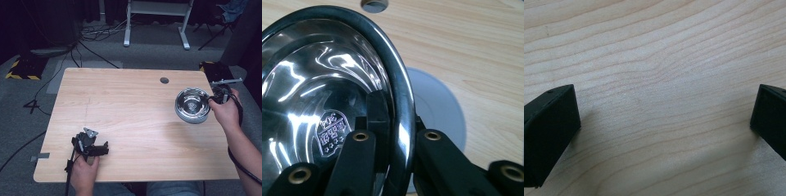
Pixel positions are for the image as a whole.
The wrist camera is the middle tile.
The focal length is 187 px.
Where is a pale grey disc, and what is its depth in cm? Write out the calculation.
Pixel: (439, 109)
Edges: (410, 67), (464, 148)
Span in the image = √((464 − 410)² + (148 − 67)²) = 97 px
True span ≈ 12.3 cm
Distance from the camera = focal length × true span / span in the image = 187 × 12.3 / 97 = 23.7 cm
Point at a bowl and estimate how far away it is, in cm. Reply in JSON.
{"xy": [303, 106], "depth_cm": 17.0}
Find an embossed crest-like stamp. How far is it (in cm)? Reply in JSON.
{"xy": [333, 130], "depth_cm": 15.8}
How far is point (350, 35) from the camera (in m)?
0.12
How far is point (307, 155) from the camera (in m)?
0.16
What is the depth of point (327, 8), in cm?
11.3
